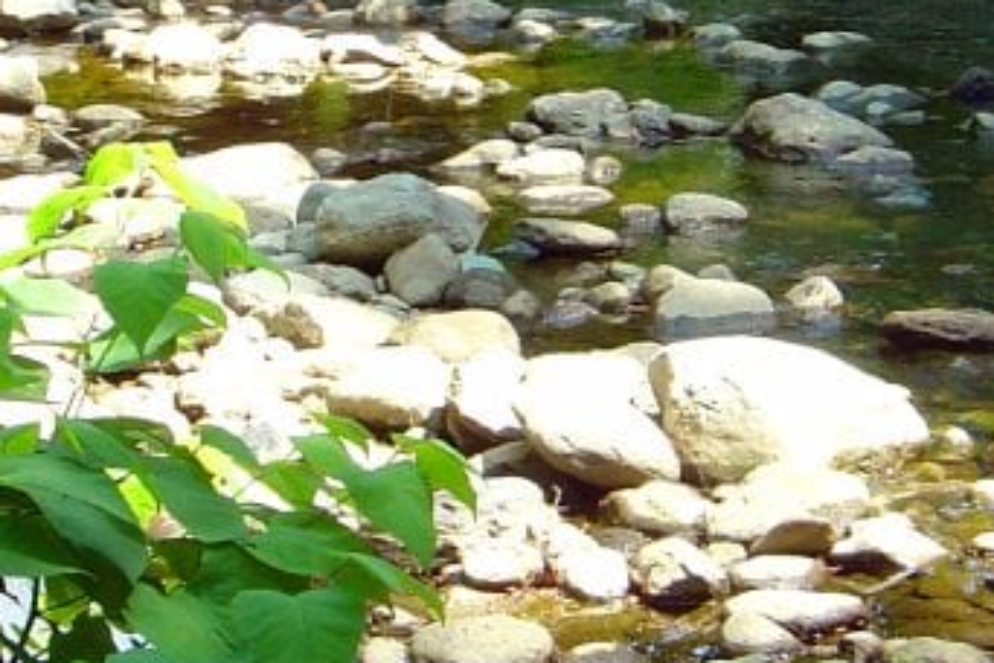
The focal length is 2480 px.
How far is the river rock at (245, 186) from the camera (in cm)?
609.4
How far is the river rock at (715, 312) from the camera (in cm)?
507.4
